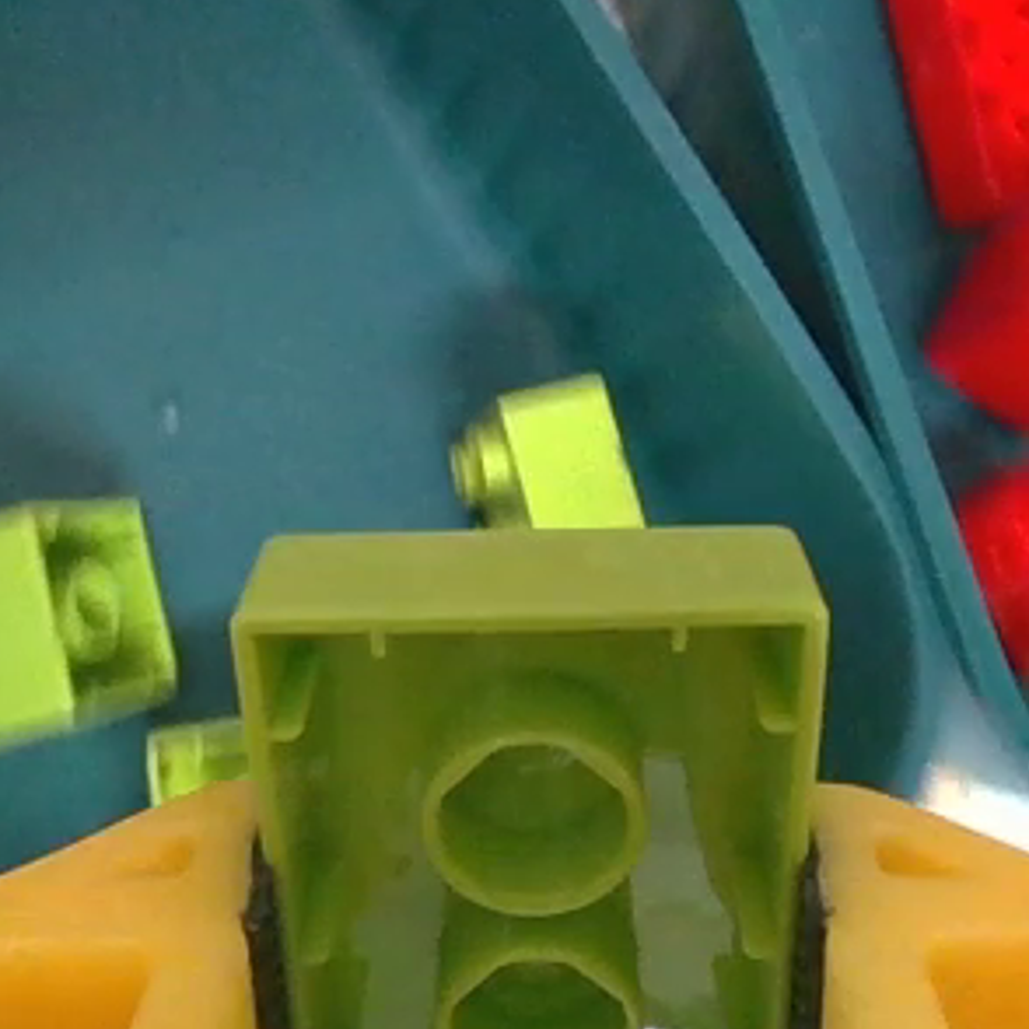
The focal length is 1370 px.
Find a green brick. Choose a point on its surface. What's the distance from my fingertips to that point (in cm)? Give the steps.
Where the fingertips would meet: pixel (535, 861), depth ≈ 9.4 cm
Green brick: pixel (533, 743), depth ≈ 8.1 cm
Forward = object depth − fingertip depth = 8.1 − 9.4 = -1.3 cm
Right of the fingertips ≈ 0.0 cm
Down from the fingertips ≈ -1.2 cm
Distance = √(forward² + right² + down²) = √((-1.3)² + 0.0² + (-1.2)²) = 1.8 cm
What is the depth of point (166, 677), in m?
0.23
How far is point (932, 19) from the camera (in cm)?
27.9
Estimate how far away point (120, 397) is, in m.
0.24
